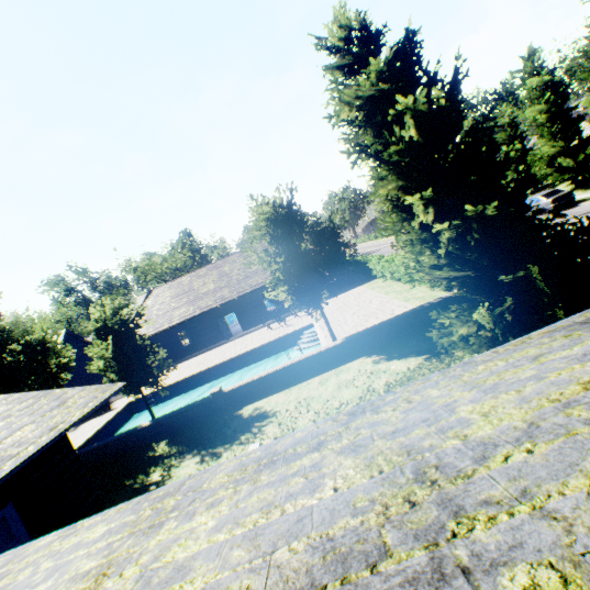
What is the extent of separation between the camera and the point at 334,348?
48.3ft

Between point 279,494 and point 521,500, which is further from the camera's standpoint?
point 279,494

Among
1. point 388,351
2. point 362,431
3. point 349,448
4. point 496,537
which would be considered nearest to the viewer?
point 496,537

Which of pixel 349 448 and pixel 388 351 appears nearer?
pixel 349 448

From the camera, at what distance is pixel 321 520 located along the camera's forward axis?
1.99m

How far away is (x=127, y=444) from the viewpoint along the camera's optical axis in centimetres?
1498

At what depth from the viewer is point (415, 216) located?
8.77m

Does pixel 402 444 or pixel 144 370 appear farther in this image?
pixel 144 370

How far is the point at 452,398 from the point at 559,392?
81 centimetres

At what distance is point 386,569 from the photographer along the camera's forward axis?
4.73 feet

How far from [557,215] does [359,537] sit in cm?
973

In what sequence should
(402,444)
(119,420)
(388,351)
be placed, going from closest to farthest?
1. (402,444)
2. (388,351)
3. (119,420)

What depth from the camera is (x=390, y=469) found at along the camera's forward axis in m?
2.22

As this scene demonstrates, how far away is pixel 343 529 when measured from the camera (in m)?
1.82

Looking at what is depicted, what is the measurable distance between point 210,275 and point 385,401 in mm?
35801

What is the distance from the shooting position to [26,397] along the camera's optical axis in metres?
9.01

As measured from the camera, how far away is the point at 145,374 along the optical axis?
583 inches

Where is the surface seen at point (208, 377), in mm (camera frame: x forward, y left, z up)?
(25149, 6258, -5892)

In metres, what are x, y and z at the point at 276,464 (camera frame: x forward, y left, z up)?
(3.18, 0.17, -1.51)

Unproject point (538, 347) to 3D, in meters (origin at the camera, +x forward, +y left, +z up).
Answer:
(3.32, -2.25, -0.48)

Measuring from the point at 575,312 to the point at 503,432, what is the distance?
27.7 feet

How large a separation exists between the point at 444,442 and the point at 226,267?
36745mm

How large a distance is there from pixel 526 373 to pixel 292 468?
2019mm
